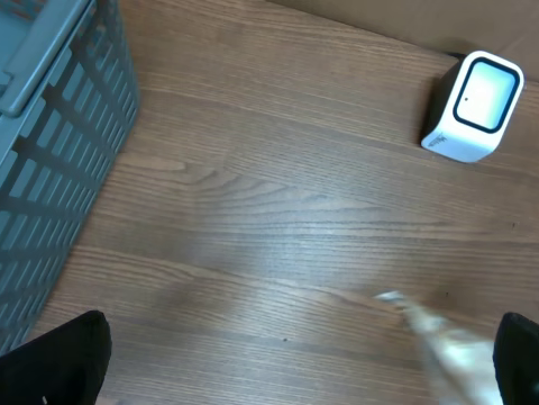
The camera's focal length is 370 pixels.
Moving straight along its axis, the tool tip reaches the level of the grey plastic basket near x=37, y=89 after 13 centimetres.
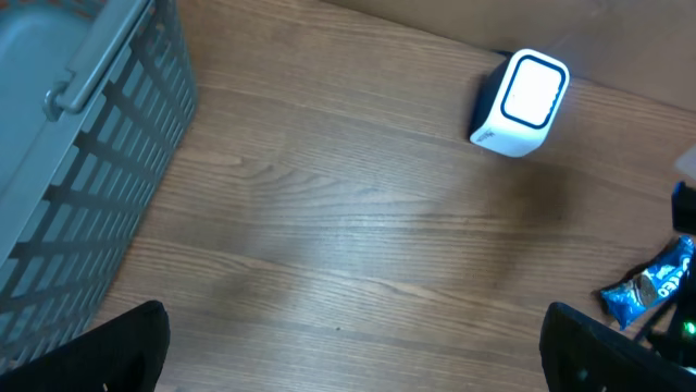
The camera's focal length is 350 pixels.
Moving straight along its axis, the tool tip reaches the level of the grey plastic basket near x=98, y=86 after 13 centimetres.
